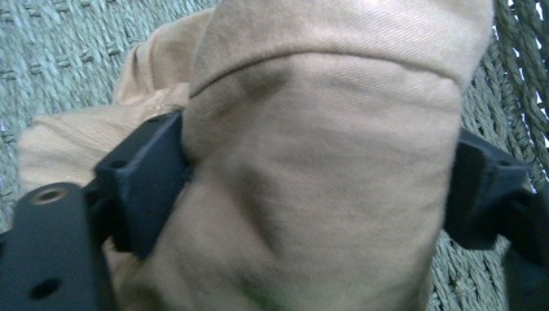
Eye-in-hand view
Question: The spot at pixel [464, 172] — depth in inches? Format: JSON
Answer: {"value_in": 3.0}

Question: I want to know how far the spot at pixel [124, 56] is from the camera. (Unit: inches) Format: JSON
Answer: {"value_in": 4.9}

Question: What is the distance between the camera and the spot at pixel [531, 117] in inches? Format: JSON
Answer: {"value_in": 5.2}

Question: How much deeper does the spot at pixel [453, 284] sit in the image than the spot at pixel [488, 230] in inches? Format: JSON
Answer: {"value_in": 2.2}

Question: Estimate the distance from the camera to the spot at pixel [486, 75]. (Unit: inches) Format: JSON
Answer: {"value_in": 5.6}

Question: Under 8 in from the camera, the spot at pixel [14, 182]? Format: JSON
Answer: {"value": true}

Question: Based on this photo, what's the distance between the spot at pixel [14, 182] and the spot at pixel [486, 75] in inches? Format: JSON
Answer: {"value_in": 8.4}

